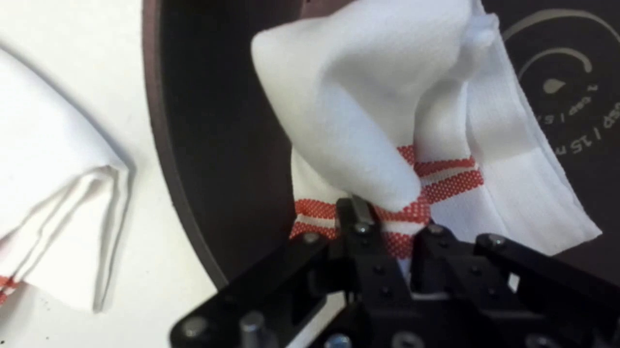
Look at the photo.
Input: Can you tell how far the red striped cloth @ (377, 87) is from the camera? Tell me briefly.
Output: 125 mm or so.
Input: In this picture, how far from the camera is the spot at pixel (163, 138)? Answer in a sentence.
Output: The camera is 139 mm from the spot at pixel (163, 138).
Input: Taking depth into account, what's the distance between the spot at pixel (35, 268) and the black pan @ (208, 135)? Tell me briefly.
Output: Looks like 185 mm.
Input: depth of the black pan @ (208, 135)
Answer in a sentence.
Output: Its depth is about 153 mm.
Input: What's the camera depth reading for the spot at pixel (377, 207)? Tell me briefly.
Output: 134 mm from the camera.
